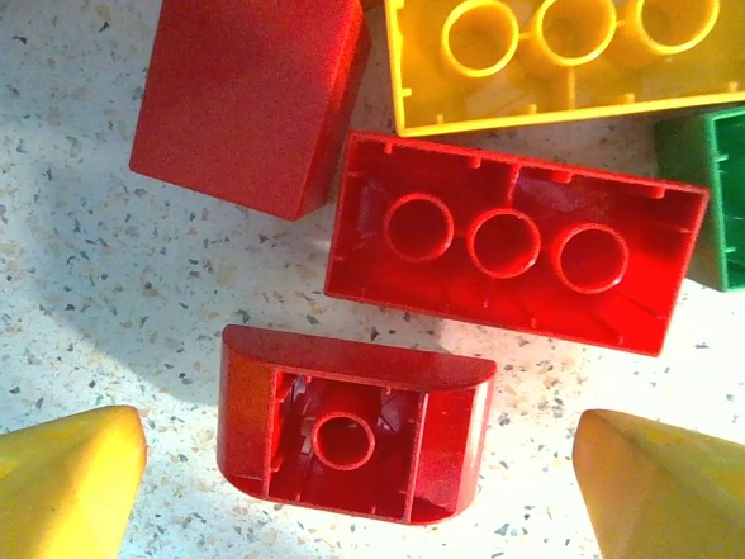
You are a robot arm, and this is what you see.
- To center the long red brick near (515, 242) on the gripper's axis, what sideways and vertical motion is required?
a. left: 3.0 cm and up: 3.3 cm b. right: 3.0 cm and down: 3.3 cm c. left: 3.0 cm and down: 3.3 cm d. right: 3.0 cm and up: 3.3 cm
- d
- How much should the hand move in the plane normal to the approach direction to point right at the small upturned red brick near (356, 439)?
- right: 0.0 cm and down: 1.0 cm
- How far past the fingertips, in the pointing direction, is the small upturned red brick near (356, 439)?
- 0.9 cm
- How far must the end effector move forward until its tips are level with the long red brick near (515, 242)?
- 1.7 cm
